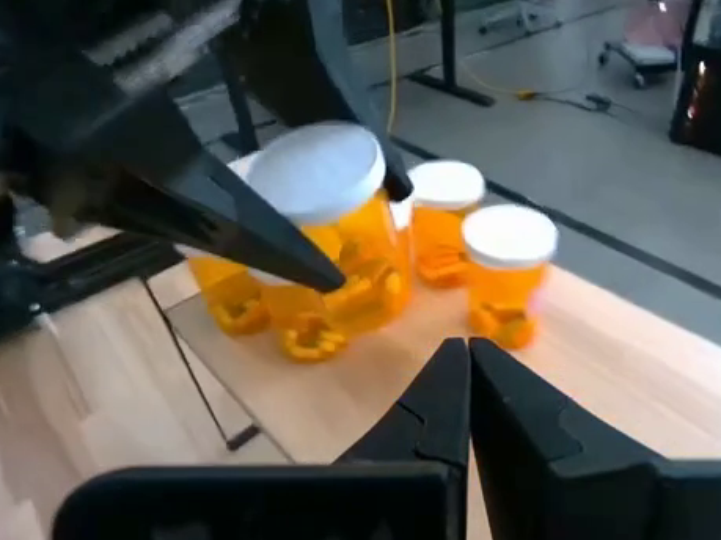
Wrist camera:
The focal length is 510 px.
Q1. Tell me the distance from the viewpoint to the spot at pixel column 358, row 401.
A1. 0.8 ft

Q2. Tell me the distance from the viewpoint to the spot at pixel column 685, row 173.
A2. 7.3 ft

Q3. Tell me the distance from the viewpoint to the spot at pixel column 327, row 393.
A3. 0.9 ft

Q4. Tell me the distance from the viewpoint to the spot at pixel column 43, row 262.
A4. 2.0 ft

